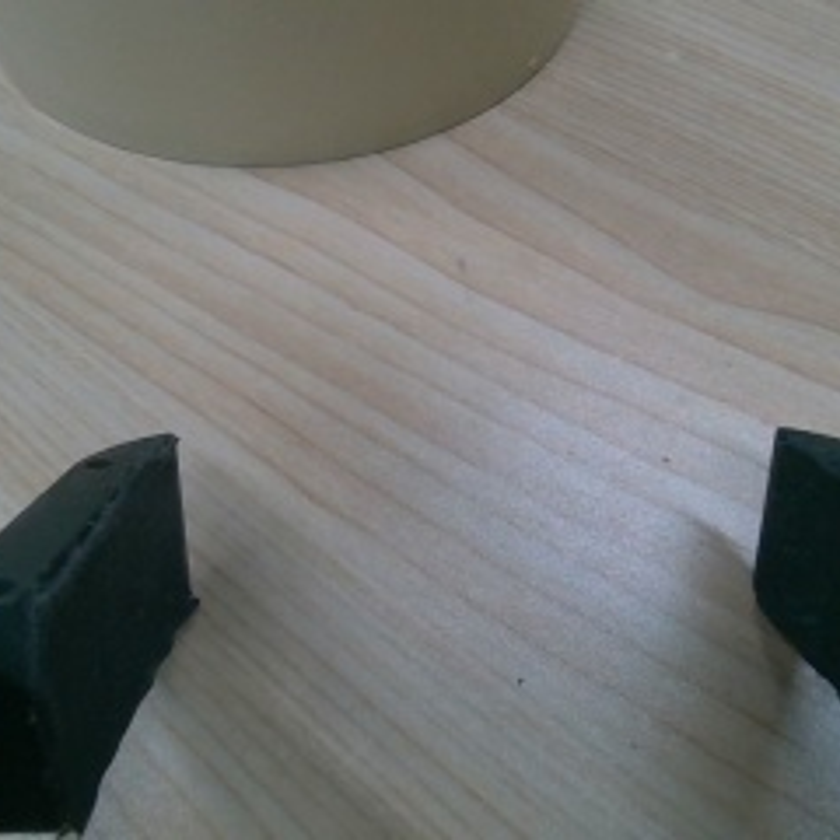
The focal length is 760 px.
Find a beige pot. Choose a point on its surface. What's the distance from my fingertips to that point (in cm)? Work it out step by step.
Where the fingertips would meet: pixel (468, 463), depth ≈ 11.2 cm
Beige pot: pixel (246, 82), depth ≈ 12.5 cm
Forward = object depth − fingertip depth = 12.5 − 11.2 = 1.3 cm
Right of the fingertips ≈ -3.6 cm
Down from the fingertips ≈ -6.2 cm
Distance = √(forward² + right² + down²) = √(1.3² + (-3.6)² + (-6.2)²) = 7.3 cm
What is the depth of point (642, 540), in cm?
10.6
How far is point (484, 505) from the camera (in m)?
0.11
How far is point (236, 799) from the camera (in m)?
0.09
